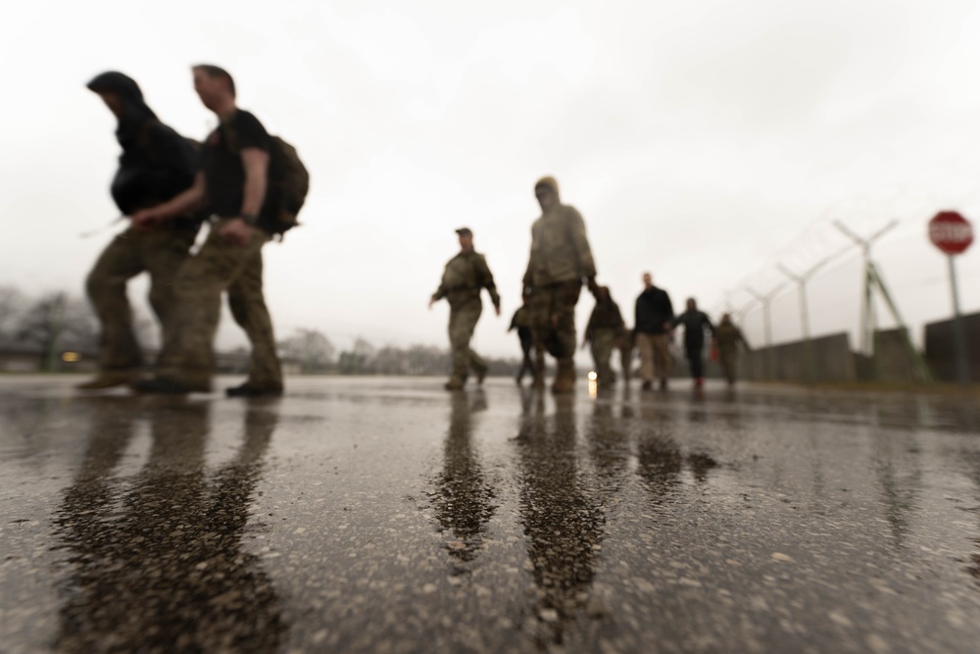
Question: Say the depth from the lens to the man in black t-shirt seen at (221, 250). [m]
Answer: roughly 3.060 metres

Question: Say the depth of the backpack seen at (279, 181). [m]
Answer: roughly 3.280 metres

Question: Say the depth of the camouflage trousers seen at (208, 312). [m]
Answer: roughly 2.996 metres

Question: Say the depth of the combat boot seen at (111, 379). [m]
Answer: roughly 3.355 metres

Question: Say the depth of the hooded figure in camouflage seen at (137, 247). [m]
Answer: roughly 3.255 metres

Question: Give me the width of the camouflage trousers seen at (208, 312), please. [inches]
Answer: roughly 19.8 inches

